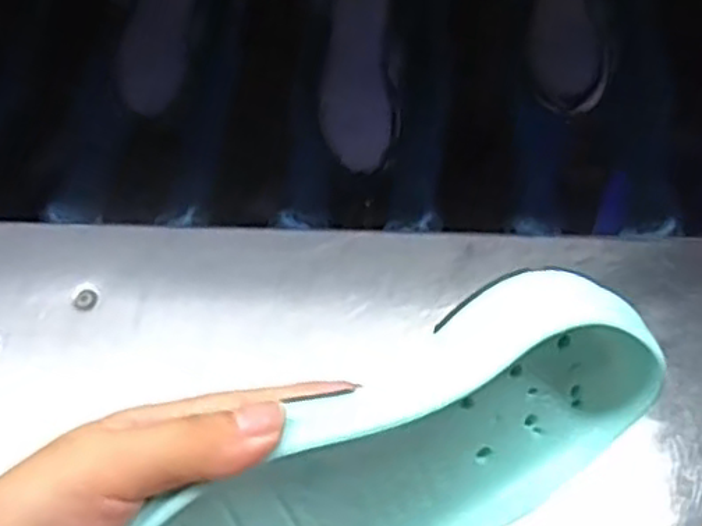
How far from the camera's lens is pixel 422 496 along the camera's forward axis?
28.9cm

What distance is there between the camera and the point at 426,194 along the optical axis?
0.71m

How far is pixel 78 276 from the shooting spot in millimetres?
632

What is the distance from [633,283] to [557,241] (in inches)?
2.44

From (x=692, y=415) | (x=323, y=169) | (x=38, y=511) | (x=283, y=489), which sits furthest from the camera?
(x=323, y=169)

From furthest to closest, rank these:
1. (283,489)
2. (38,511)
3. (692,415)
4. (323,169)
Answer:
(323,169) > (692,415) > (283,489) > (38,511)

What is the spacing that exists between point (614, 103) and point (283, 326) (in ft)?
1.24

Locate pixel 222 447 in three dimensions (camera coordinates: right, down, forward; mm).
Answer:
(-35, 51, 237)

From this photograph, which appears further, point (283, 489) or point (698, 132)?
point (698, 132)

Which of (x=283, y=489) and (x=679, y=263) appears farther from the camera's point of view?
(x=679, y=263)

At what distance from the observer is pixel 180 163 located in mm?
720

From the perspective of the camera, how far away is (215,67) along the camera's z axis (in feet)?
2.44

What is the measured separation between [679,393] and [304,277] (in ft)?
0.90

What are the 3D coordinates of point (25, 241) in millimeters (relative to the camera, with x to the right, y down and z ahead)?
(-253, -17, 665)

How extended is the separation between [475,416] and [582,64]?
501 mm

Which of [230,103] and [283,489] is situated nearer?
[283,489]

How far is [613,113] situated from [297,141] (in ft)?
0.95

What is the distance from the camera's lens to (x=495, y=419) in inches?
11.34

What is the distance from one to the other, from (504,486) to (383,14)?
0.51 meters

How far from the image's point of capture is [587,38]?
70.9 cm

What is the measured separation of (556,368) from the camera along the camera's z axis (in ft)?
0.96

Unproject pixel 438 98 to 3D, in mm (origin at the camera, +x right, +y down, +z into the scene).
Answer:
(74, -141, 710)

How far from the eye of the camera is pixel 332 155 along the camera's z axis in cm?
70.8
